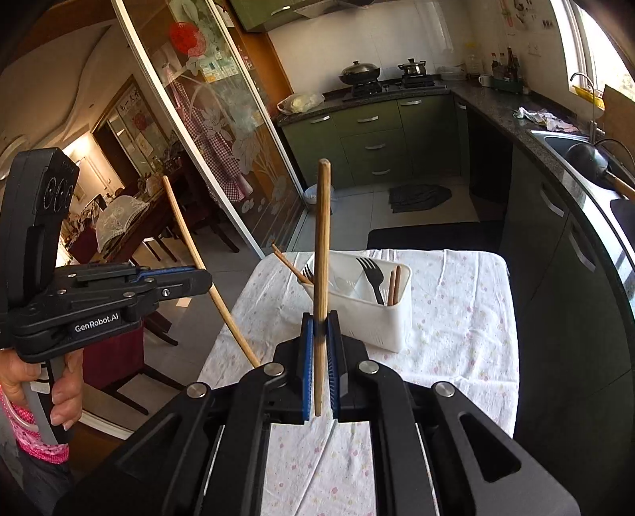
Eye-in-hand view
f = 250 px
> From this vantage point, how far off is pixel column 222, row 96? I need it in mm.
1137 millimetres
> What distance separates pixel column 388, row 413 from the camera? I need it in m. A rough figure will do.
0.06 metres
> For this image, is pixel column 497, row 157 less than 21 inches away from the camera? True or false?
False
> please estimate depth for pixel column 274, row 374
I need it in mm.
75 millimetres
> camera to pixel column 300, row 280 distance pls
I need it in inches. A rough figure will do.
13 inches
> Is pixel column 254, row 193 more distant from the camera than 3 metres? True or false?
False
